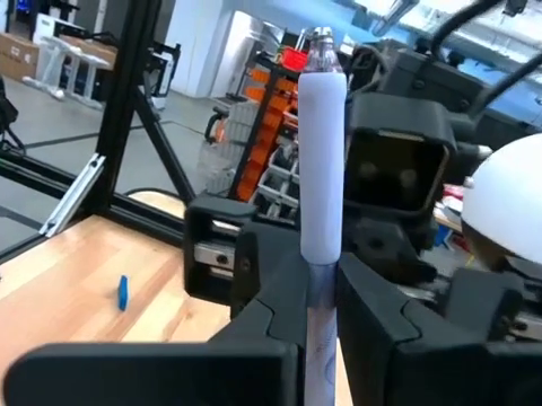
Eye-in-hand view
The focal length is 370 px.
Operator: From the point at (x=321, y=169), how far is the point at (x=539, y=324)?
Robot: About 139 millimetres
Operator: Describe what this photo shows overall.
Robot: A robot's black gripper holds a slim, upright object with a pale grip and a clear lower part, like a pen. Behind it are a light wooden tabletop with a small blue item on it, a black metal frame and other black equipment. Further back is a workshop-like room with a grey floor, boxes and orange storage bins.
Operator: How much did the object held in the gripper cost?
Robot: Can't tell from the photo.
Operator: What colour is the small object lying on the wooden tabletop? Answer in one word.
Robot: Blue
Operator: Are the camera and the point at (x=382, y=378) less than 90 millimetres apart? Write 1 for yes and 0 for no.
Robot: 1
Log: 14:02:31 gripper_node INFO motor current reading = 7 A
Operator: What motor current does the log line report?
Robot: 7 A
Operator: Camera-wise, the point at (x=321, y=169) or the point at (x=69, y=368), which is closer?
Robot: The point at (x=69, y=368)
